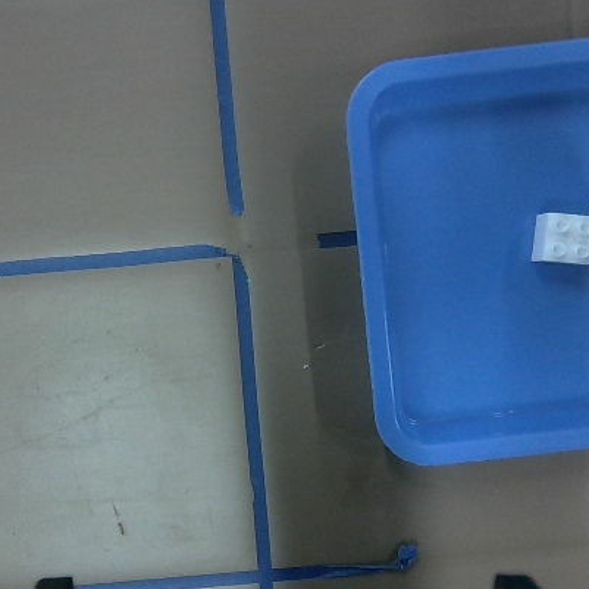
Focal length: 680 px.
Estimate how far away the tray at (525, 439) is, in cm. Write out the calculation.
Actual size: about 26.1 cm
Opposite edges: (519, 48), (560, 451)
Size in pixels = sqrt((560 - 519)^2 + (451 - 48)^2) = 405 px
Depth = focal length * actual size / size in pixels = 680 * 26.1 / 405 = 43.8 cm
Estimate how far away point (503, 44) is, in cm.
46.2
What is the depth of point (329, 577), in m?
0.50
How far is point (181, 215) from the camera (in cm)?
47.5
